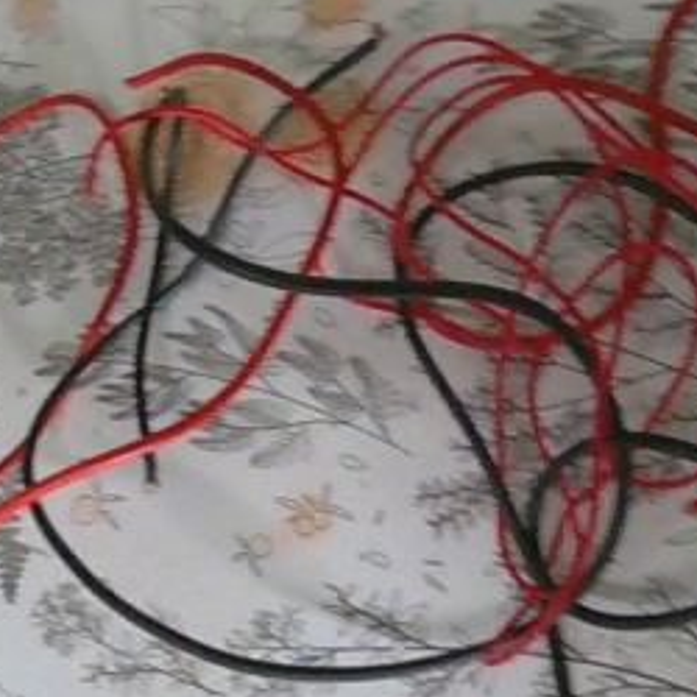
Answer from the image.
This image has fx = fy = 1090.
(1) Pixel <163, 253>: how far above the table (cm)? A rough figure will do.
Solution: 0 centimetres
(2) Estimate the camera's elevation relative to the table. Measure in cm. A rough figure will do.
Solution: 24 centimetres
